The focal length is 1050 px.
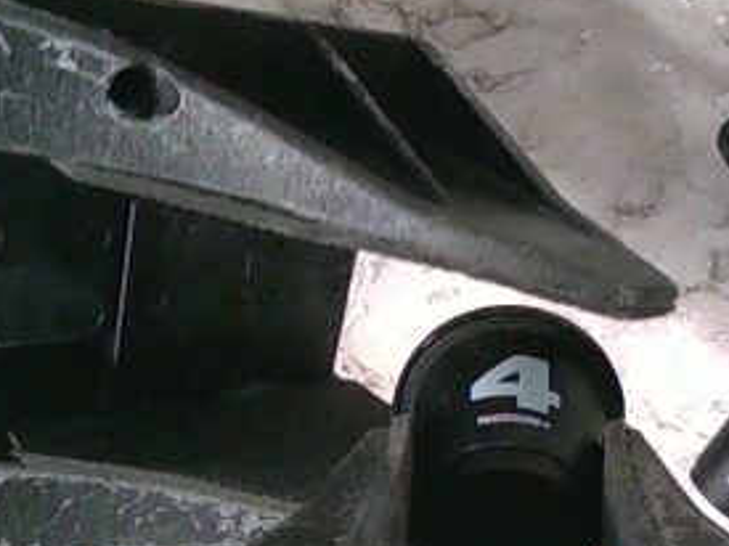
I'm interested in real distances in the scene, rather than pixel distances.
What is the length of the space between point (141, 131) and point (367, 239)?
3.4 cm

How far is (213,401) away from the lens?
0.201 meters

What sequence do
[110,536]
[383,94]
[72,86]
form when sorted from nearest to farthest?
1. [72,86]
2. [110,536]
3. [383,94]

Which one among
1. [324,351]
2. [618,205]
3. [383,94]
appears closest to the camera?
[383,94]

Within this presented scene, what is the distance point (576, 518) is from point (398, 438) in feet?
0.083

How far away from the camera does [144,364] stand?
19.7 centimetres

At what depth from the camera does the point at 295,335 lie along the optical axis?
0.214m

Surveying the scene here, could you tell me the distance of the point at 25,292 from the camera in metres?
0.181

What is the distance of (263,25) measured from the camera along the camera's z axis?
18.1 centimetres

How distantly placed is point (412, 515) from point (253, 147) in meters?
0.056

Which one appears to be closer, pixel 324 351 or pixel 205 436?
pixel 205 436

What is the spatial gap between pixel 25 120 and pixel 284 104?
0.046 meters

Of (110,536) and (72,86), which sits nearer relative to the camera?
(72,86)

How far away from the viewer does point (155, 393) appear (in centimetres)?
20.0

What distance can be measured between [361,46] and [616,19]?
223mm

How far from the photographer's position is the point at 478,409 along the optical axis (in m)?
0.138

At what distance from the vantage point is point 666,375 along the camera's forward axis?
0.339 meters

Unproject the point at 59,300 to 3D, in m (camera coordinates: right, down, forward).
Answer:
(-0.051, 0.005, 0.185)

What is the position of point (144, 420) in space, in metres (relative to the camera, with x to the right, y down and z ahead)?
(-0.038, 0.026, 0.188)

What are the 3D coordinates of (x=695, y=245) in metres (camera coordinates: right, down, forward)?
(0.113, -0.010, 0.347)

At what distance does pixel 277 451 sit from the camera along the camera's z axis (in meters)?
0.184

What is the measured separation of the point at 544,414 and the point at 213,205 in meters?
0.057

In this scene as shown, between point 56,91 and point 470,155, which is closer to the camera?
point 56,91
